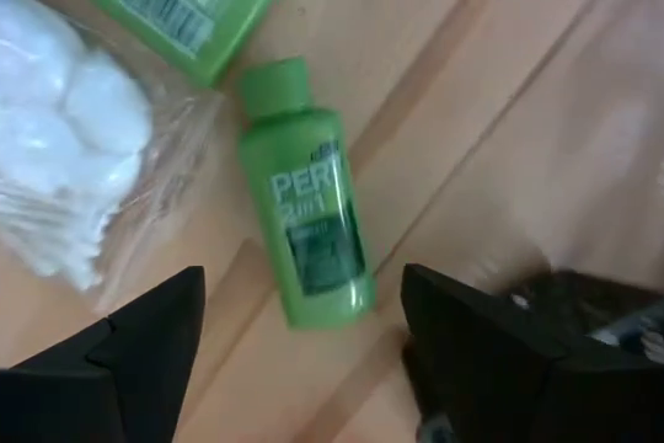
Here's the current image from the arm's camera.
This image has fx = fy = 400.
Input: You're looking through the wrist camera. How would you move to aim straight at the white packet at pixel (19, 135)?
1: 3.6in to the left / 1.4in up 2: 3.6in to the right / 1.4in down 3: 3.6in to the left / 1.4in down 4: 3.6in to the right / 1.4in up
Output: 1
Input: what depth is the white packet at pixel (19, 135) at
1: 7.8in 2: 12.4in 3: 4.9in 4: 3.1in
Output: 3
